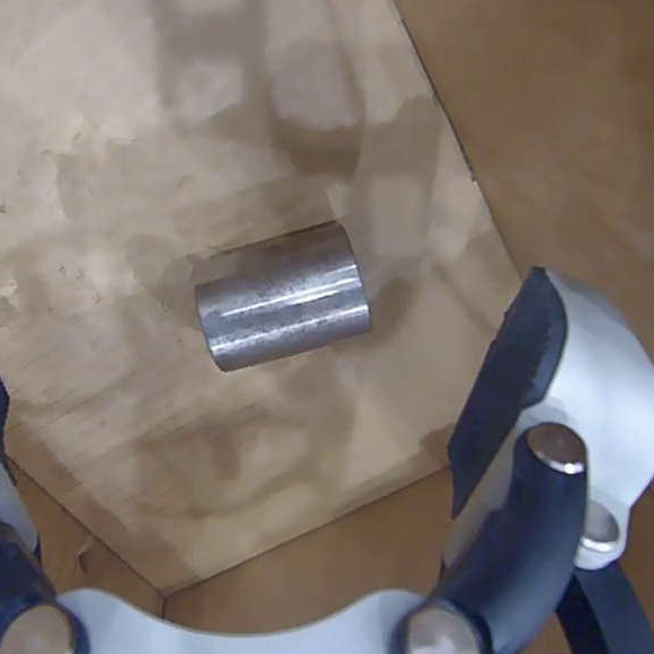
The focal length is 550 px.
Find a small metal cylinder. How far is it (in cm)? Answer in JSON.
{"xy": [284, 297], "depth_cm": 18.4}
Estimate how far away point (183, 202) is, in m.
0.198
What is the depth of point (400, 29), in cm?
17.8
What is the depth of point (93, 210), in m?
0.199
